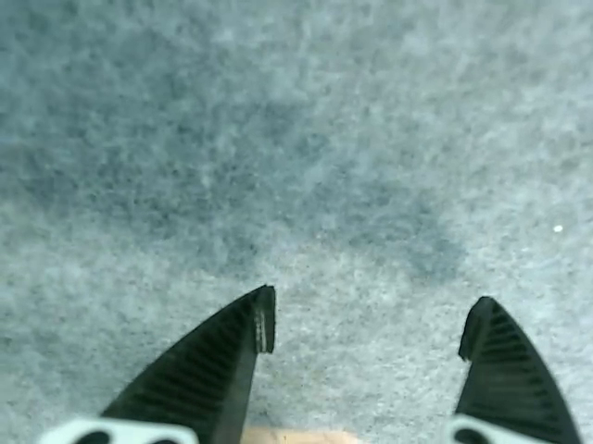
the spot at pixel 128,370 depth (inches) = 5.8
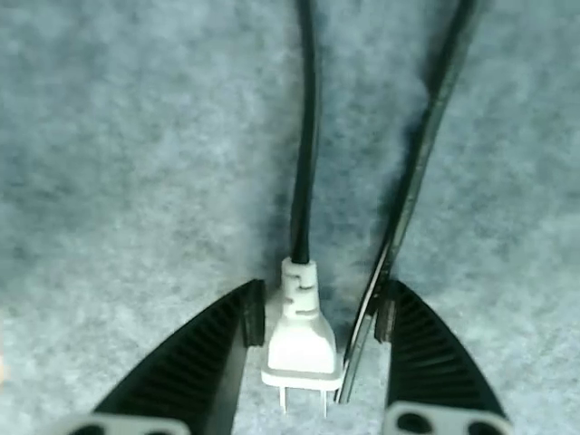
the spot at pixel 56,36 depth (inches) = 4.3
